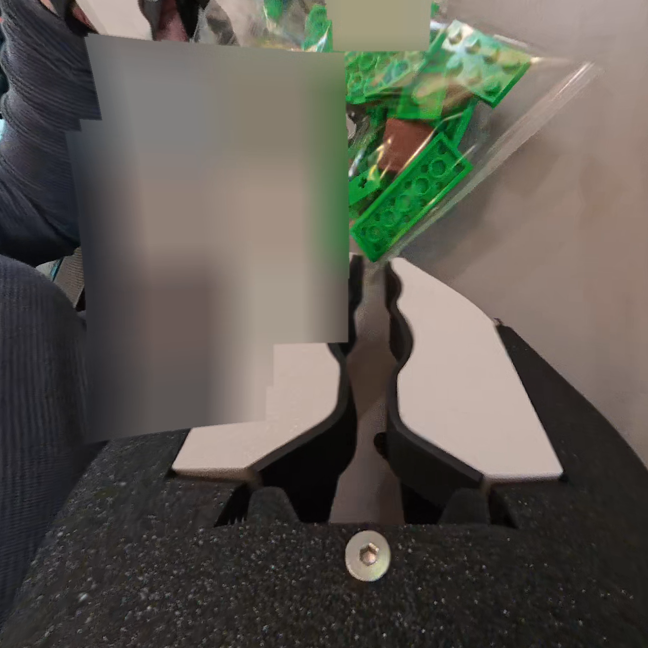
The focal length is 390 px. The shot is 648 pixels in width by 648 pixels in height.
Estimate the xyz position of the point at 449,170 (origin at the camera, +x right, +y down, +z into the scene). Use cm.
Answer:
(4.4, -5.3, 12.3)

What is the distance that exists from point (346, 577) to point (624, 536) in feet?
0.13

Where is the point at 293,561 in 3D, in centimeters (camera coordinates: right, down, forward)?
(-0.3, 2.9, 5.3)

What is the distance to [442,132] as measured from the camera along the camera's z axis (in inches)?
4.81

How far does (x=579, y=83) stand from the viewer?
0.11 meters

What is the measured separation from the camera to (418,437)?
0.07m

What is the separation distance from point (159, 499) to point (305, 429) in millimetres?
24

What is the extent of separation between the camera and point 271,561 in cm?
5.3

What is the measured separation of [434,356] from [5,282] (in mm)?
344

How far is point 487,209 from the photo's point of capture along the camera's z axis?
12.8 cm

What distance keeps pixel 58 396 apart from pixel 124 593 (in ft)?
0.93

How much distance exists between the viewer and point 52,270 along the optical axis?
0.54 metres

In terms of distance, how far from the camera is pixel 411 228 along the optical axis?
0.14 metres

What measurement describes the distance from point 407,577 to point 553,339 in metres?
0.09

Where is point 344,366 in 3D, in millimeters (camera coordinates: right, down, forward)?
(5, 9, 84)

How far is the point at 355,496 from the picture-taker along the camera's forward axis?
0.537 feet

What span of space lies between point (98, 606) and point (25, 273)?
0.35 meters

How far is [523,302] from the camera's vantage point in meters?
0.12
